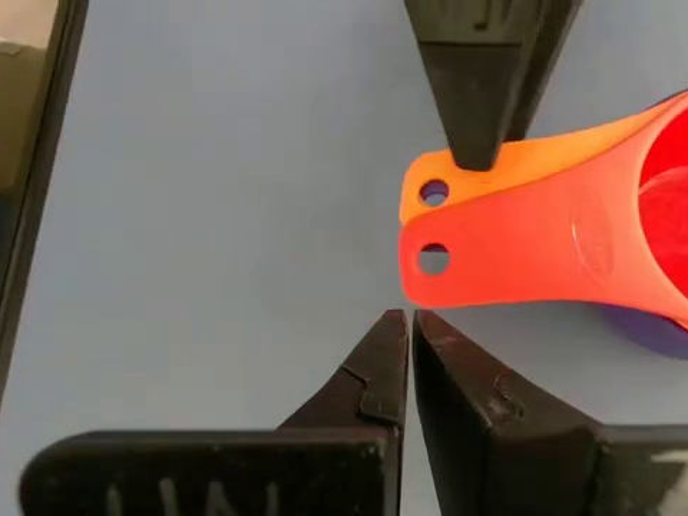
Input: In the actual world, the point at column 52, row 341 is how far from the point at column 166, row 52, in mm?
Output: About 152 millimeters, straight-line.
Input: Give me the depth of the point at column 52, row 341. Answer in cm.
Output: 21.9 centimeters from the camera.
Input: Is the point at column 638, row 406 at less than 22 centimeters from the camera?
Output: yes
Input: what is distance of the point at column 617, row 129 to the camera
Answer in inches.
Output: Maybe 5.0 inches.
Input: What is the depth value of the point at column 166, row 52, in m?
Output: Its depth is about 0.245 meters.
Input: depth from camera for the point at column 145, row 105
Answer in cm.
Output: Looks like 24.0 centimeters.
